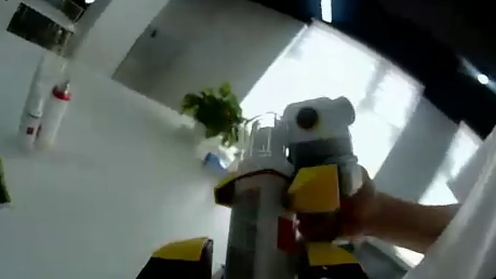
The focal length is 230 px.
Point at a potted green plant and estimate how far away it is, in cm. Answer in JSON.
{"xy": [214, 109], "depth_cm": 121.7}
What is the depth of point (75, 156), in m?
0.386
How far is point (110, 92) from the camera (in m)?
0.931
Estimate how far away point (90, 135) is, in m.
0.503
